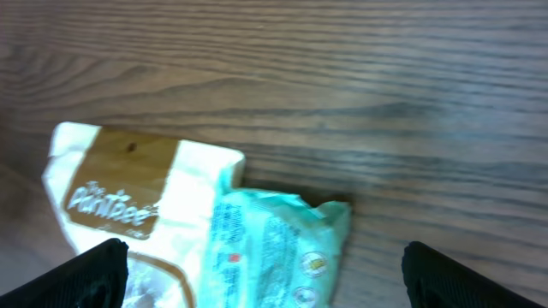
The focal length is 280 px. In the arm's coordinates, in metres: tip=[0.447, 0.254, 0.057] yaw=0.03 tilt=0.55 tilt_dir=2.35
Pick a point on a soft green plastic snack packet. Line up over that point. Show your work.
Soft green plastic snack packet: pixel (276, 239)
Spot straight below the gripper: (299, 227)
Error right in the picture ≈ -0.012 m
Error up in the picture ≈ -0.008 m
Picture right, in the arm's axes = (cos(yaw), sin(yaw)) = (cos(0.03), sin(0.03)) = (1.000, 0.030)
Picture up, in the arm's axes = (-sin(yaw), cos(yaw)) = (-0.030, 1.000)
Move = error right × picture right + error up × picture up = -0.012 × (1.000, 0.030) + (-0.008) × (-0.030, 1.000) = (-0.012, -0.008) m
New position = tip + move = (0.447, 0.254) + (-0.012, -0.008) = (0.435, 0.246) m
Distance to move = √((-0.012)² + (-0.008)²) = 0.014 m
Already lined up (within 0.02 m)? 0.014 < 0.02, so yes
